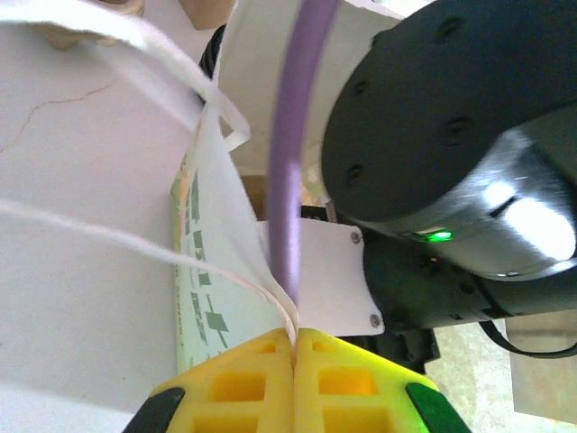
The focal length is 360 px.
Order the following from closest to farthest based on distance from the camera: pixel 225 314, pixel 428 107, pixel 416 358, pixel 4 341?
pixel 428 107
pixel 225 314
pixel 416 358
pixel 4 341

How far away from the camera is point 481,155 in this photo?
6.5 cm

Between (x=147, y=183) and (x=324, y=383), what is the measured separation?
0.31 meters

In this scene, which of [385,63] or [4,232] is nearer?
[385,63]

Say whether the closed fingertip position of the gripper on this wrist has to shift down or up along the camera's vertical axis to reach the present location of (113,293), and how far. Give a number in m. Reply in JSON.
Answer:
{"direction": "down", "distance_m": 0.031}

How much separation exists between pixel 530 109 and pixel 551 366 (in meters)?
0.52

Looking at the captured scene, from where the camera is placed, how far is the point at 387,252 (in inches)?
6.43

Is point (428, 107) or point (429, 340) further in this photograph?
point (429, 340)

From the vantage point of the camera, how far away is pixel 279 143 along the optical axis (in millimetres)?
80

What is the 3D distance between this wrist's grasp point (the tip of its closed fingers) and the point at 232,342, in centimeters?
4.8

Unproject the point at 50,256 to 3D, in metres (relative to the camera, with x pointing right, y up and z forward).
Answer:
(-0.193, -0.033, 0.285)

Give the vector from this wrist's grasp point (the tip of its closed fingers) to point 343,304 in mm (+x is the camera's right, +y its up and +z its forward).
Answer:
(22, -4, 64)

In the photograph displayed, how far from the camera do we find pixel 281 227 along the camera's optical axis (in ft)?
0.29

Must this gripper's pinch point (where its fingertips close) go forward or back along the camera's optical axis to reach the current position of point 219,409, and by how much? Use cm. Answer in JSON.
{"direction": "back", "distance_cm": 3.5}

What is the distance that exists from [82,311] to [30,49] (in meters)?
0.24

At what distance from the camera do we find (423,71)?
8.2 cm

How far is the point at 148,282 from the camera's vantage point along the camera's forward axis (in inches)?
12.34

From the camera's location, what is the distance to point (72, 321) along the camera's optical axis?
280 mm

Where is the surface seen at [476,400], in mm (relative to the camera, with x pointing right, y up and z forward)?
(240, -236, 450)

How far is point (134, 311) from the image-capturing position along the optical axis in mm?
302

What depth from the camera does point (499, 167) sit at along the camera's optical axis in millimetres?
67

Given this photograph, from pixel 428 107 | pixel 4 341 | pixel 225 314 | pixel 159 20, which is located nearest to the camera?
pixel 428 107

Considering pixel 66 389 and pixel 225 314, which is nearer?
pixel 225 314

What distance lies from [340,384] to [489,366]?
20.18 inches

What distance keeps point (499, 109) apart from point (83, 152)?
1.117ft

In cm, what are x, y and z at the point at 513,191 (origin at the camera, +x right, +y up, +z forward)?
(4.7, 0.5, 7.3)

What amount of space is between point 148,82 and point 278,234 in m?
0.34
